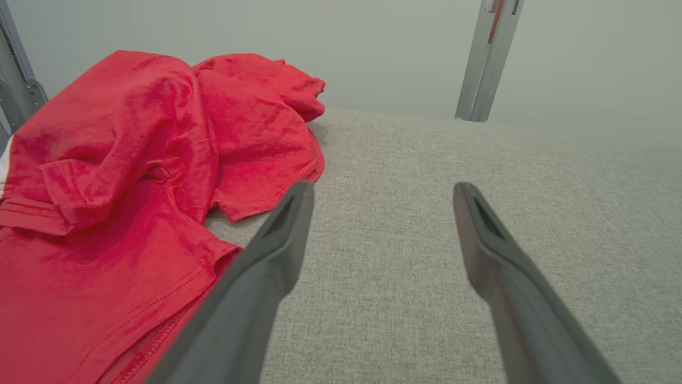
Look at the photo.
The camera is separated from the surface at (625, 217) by 27.9 cm.
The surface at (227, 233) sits 26.0 cm from the camera.
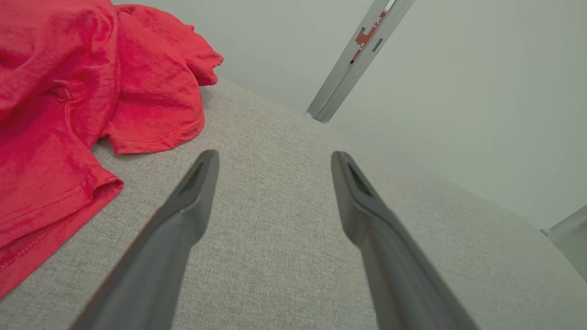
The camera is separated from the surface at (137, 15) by 29.0 cm.
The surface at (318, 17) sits 63.6 cm from the camera.
